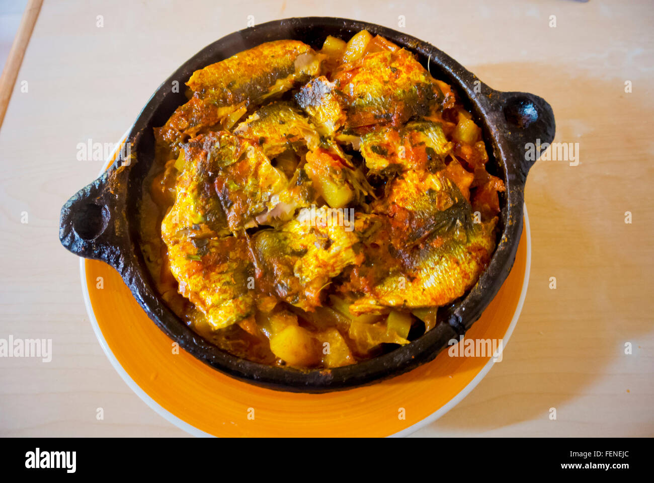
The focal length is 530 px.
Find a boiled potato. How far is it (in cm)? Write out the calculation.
Pixel: (296, 347)
Edge pixels: (272, 337), (321, 357)
Size in pixels = √((321 − 272)² + (357 − 337)²) = 53 px
True size ≈ 2.8 cm
Depth = focal length × true size ÷ size in pixels = 530 × 2.8 ÷ 53 = 28.0 cm
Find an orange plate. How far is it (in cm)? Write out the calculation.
Pixel: (283, 409)
Edge pixels: (113, 364), (483, 377)
Size in pixels = √((483 − 113)² + (377 − 364)²) = 370 px
True size ≈ 22.6 cm
Depth = focal length × true size ÷ size in pixels = 530 × 22.6 ÷ 370 = 32.4 cm
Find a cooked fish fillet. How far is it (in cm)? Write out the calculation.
Pixel: (238, 87)
Edge pixels: (156, 134), (310, 48)
Size in pixels = √((310 − 156)² + (134 − 48)²) = 176 px
True size ≈ 10.6 cm
Depth = focal length × true size ÷ size in pixels = 530 × 10.6 ÷ 176 = 31.9 cm
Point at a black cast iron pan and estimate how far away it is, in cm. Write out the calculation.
Pixel: (122, 193)
Edge pixels: (63, 245), (530, 166)
Size in pixels = √((530 − 63)² + (245 − 166)²) = 474 px
True size ≈ 26.9 cm
Depth = focal length × true size ÷ size in pixels = 530 × 26.9 ÷ 474 = 30.1 cm
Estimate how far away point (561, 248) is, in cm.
42.2
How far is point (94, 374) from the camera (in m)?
0.393
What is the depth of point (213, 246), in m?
0.285
